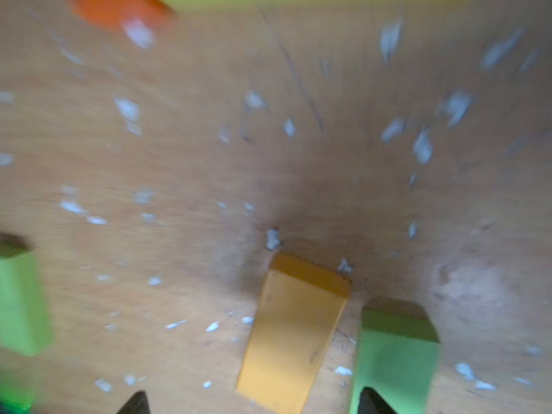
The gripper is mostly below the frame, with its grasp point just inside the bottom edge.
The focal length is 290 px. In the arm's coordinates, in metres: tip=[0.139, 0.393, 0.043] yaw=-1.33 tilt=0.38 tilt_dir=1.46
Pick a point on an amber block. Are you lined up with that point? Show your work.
Amber block: at (294, 339)
Where the gripper would land: (266, 363)
Gap right in the image ≈ 0.009 m
Gap up in the image ≈ 0.013 m
Image right, in the arm's axes = (cos(yaw), sin(yaw)) = (cos(-1.33), sin(-1.33)) = (0.238, -0.971)
Image up, in the arm's axes = (-sin(yaw), cos(yaw)) = (0.971, 0.238)
Move = gap right × image right + gap up × image up = 0.009 × (0.238, -0.971) + 0.013 × (0.971, 0.238) = (0.015, -0.006) m
Goal = tip + move = (0.139, 0.393) + (0.015, -0.006) = (0.154, 0.387) m
Length of the move = √(0.015² + (-0.006)²) = 0.016 m
Lined up (within 0.02 m)? 0.016 < 0.02, so yes
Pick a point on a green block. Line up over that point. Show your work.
Green block: at (392, 369)
Where the gripper would land: (266, 363)
Gap right in the image ≈ 0.043 m
Gap up in the image ≈ 0.009 m (as if seen from straight overhead; perspective puts the point's pixel below the landing spot)
Image right, in the arm's axes = (cos(yaw), sin(yaw)) = (cos(-1.33), sin(-1.33)) = (0.238, -0.971)
Image up, in the arm's axes = (-sin(yaw), cos(yaw)) = (0.971, 0.238)
Move = gap right × image right + gap up × image up = 0.043 × (0.238, -0.971) + 0.009 × (0.971, 0.238) = (0.019, -0.040) m
Goal = tip + move = (0.139, 0.393) + (0.019, -0.040) = (0.158, 0.353) m
Length of the move = √(0.019² + (-0.040)²) = 0.044 m
Lined up before moving (within 0.02 m)? 0.044 ≥ 0.02, so no
